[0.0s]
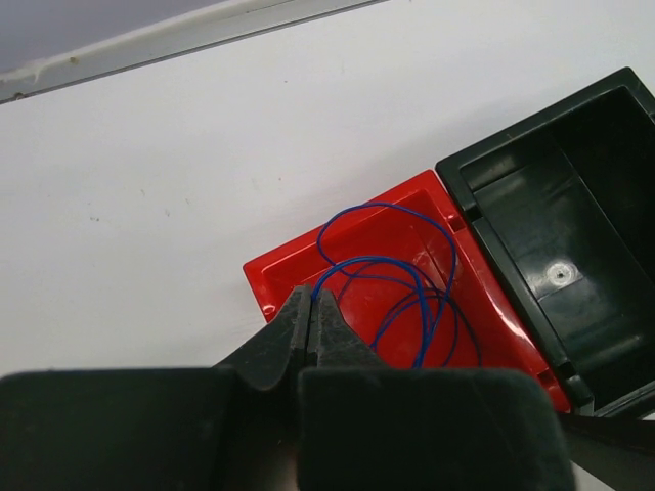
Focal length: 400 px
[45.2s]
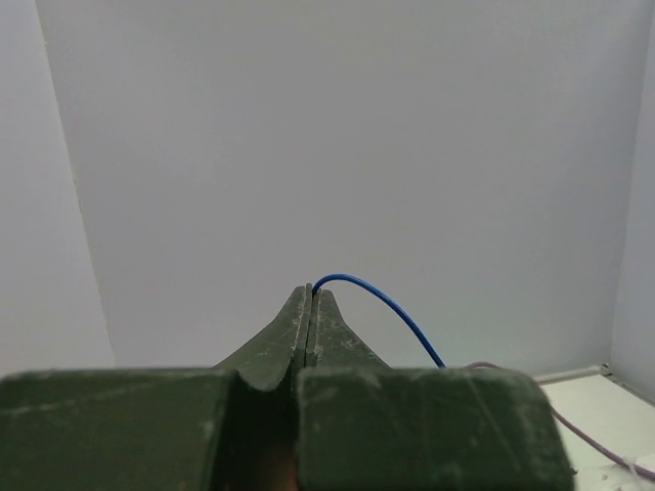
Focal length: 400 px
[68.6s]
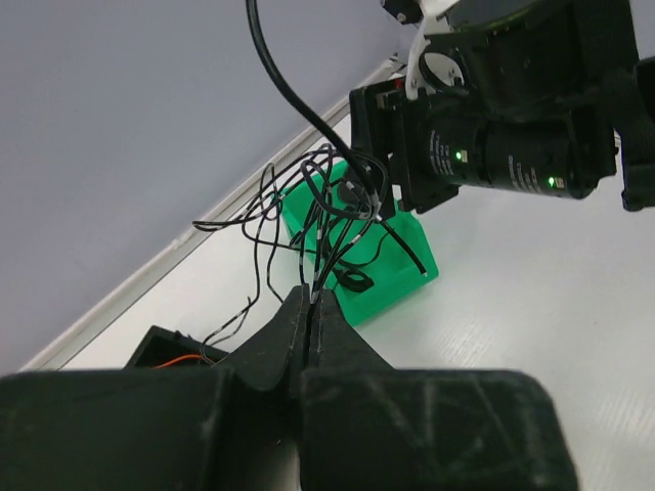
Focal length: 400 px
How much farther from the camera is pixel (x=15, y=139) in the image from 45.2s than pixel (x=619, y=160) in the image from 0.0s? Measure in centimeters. 26.7
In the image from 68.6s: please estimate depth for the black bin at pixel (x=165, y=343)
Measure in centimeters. 39.7
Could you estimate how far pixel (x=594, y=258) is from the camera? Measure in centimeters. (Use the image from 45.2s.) 95.7
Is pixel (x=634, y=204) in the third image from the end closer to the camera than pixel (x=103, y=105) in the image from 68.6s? yes
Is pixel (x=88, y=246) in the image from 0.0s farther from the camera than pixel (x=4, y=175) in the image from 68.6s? no
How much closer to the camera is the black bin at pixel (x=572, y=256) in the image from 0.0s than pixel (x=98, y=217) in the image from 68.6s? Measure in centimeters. 20.2
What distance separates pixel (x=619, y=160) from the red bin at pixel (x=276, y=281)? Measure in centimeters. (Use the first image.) 22.0
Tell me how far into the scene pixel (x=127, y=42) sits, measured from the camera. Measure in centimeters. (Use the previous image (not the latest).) 64.0
